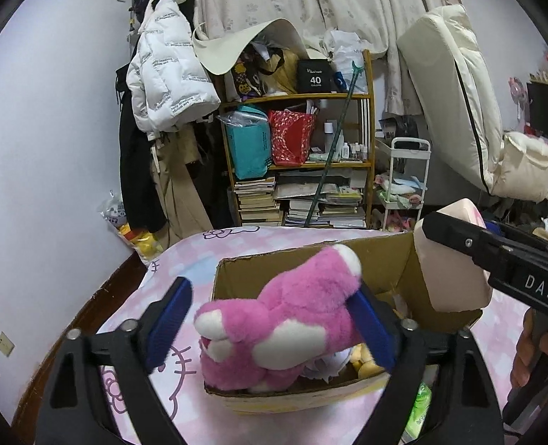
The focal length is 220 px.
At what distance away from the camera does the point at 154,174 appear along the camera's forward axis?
852 mm

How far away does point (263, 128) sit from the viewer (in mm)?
876

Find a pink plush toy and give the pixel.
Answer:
(290, 319)

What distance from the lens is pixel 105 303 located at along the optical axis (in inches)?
32.51

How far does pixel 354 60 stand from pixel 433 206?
1.075m

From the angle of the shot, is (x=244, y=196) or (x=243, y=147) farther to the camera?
(x=244, y=196)

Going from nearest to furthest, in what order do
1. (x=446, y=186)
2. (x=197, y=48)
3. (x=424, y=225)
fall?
1. (x=424, y=225)
2. (x=197, y=48)
3. (x=446, y=186)

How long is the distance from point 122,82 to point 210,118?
0.468 metres

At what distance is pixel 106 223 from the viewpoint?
0.861 m

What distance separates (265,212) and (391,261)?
0.867 metres

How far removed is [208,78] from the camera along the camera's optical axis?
0.647 m

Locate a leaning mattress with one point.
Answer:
[450,95]

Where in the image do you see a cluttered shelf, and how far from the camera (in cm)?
(301, 159), 96.8 cm

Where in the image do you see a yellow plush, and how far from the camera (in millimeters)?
(365,358), 174 millimeters

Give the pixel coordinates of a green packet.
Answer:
(420, 411)

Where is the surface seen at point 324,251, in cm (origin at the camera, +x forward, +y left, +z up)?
(10.3, -2.4, -1.4)

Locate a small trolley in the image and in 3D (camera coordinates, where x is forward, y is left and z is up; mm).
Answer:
[407,188], at (826, -587, 149)

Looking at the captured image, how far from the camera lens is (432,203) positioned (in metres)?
1.219

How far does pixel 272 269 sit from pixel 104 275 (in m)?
1.090

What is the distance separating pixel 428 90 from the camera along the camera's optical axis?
67.1 cm

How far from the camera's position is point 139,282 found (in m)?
1.055

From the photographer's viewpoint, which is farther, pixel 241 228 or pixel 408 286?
pixel 241 228

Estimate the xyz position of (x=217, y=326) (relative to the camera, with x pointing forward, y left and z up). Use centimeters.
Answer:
(8.8, 2.5, -4.7)
